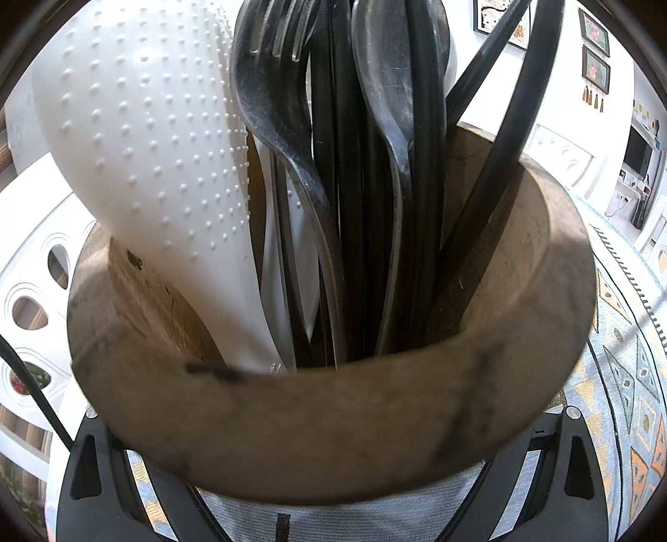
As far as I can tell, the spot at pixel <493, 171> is 6.2 centimeters from the camera.
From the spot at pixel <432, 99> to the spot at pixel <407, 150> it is 2.1 centimeters.
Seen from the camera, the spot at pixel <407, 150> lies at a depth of 7.4 centimeters.
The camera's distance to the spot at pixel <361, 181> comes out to 8.3 centimeters.
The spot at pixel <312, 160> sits 7.9 centimeters from the camera.
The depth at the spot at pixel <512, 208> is 6.1 centimeters.
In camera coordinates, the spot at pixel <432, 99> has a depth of 6.2 centimeters.
